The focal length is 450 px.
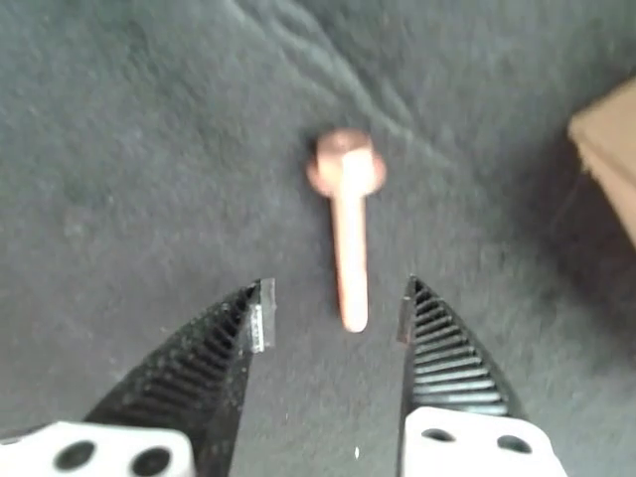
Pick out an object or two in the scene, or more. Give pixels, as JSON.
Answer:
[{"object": "loose bolt", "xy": [347, 238]}]

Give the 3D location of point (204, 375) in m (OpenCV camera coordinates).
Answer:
(-0.022, 0.031, 0.097)

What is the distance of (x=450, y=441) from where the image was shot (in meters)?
0.077

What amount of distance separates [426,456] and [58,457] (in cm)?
5.9

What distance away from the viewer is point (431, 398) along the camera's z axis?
82 mm

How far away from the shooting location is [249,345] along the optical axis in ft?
0.379

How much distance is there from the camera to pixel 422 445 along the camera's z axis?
0.250 ft

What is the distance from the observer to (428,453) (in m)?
0.075

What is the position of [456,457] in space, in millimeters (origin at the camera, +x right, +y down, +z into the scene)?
(24, 37, 73)

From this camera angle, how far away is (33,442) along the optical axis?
0.242 ft

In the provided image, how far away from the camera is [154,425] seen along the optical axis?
0.083 m

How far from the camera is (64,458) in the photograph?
72 mm
